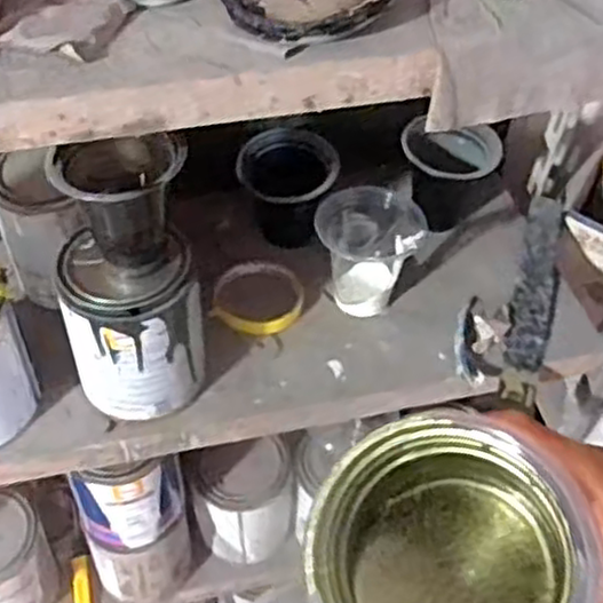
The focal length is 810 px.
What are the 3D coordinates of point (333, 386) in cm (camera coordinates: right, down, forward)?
(2.7, 7.3, 71.1)

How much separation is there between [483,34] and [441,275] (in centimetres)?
37.4

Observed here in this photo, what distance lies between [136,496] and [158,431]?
0.355ft

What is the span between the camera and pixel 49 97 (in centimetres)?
40.0

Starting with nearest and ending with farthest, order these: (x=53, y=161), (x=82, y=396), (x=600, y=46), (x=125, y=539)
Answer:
(x=600, y=46)
(x=53, y=161)
(x=82, y=396)
(x=125, y=539)

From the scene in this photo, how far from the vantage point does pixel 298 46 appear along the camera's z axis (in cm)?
42.5

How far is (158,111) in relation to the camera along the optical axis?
415 millimetres

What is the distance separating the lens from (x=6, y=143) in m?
0.413

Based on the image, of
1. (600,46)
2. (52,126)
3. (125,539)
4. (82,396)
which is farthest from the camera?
(125,539)

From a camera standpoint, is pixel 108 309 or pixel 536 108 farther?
pixel 108 309

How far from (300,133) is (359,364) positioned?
226 mm

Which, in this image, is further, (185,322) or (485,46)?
(185,322)

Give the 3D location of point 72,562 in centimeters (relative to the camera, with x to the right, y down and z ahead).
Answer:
(-26.3, 29.9, 93.4)

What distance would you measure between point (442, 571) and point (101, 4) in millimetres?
336

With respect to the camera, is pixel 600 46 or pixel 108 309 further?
pixel 108 309

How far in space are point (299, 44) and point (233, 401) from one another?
1.161 ft

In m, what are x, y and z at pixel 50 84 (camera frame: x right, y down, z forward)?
(-0.127, -0.110, 0.401)

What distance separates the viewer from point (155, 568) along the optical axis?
87.9cm

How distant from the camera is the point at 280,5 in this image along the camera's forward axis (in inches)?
17.17

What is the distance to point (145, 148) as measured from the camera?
0.562m

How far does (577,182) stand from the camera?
90.0 centimetres

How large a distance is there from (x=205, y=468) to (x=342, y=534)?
625 millimetres

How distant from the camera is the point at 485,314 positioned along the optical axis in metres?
0.760
